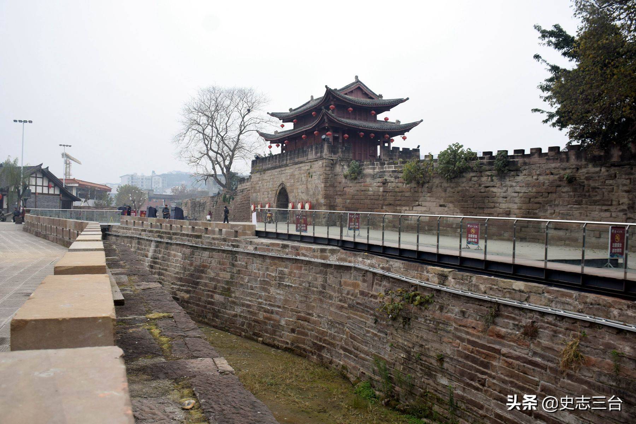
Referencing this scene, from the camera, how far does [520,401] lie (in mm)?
6207

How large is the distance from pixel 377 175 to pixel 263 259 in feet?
31.9

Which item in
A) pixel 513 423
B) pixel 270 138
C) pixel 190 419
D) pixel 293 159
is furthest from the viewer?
pixel 270 138

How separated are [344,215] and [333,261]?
2976 millimetres

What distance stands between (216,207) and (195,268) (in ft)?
78.4

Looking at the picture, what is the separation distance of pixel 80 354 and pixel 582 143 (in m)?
15.7

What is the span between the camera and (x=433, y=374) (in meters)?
7.61

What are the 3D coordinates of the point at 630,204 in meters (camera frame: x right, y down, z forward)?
(8.95, -0.22, 13.06)

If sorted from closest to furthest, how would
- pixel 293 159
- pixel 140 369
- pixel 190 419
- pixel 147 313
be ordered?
pixel 190 419
pixel 140 369
pixel 147 313
pixel 293 159

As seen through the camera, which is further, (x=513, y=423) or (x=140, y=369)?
(x=513, y=423)

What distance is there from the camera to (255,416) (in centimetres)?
269

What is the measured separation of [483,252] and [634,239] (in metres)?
2.69

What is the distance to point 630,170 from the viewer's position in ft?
43.1

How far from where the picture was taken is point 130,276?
261 inches

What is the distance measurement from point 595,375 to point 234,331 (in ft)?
31.5

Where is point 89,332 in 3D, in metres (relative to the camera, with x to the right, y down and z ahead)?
(-1.06, 0.56, 2.11)

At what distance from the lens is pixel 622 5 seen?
11.8 metres

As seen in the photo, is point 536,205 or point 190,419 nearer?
point 190,419

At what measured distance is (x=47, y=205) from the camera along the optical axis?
44188 millimetres

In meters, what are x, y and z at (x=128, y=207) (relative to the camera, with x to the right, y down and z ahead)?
(-11.79, -0.27, 28.41)

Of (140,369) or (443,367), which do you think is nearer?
(140,369)

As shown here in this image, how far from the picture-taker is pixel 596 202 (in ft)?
45.2

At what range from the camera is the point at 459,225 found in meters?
9.66
